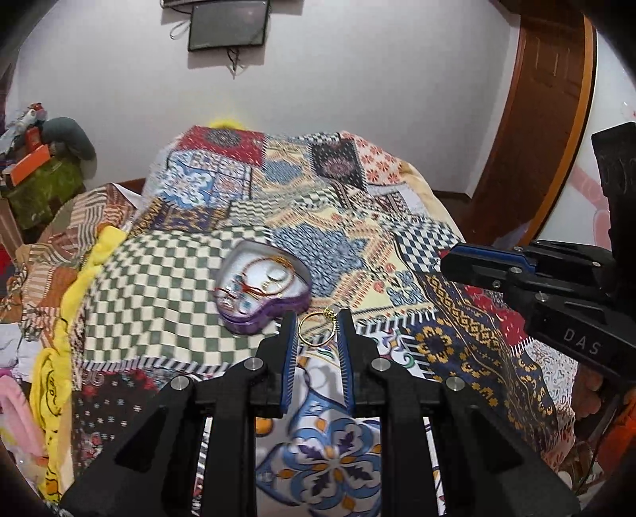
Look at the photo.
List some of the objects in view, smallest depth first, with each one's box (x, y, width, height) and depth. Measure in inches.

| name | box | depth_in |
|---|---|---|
| purple heart-shaped box | [215, 240, 97, 94] | 8.9 |
| gold ring bracelet | [298, 306, 39, 42] | 9.1 |
| patchwork bedspread | [70, 127, 504, 389] | 12.9 |

